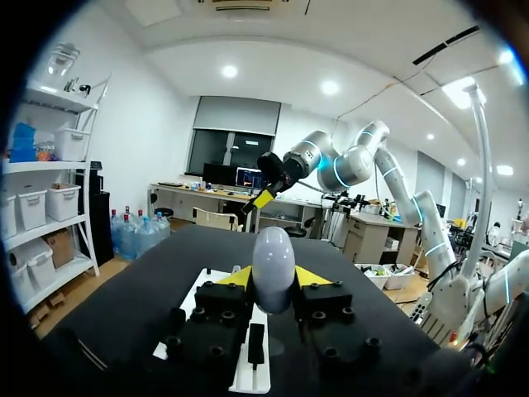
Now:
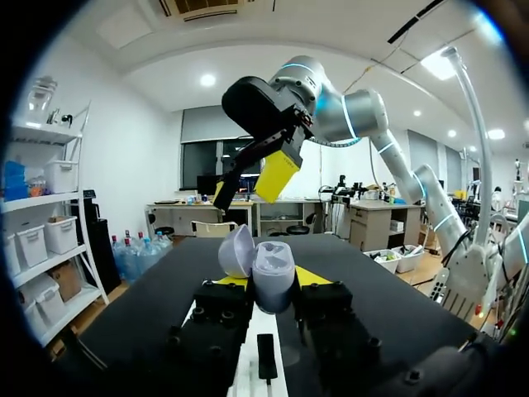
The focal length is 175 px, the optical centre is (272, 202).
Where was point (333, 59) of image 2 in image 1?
[356, 72]
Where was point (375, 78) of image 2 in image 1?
[395, 96]
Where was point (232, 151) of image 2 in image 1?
[242, 144]
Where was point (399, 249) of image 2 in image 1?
[390, 266]
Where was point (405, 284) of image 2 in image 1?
[389, 301]
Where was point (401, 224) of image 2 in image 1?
[396, 242]
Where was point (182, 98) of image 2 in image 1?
[201, 84]
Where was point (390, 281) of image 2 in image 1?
[375, 295]
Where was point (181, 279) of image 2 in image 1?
[181, 263]
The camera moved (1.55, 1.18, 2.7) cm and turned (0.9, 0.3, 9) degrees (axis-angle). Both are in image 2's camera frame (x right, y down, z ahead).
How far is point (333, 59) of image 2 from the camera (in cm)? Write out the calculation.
Same point in image 1: (356, 72)
Lens distortion: too large to triangulate
Estimated depth: about 143.6 cm
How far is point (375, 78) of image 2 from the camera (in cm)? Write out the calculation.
Same point in image 1: (395, 96)
Lens distortion: too large to triangulate
Estimated depth: about 158.4 cm
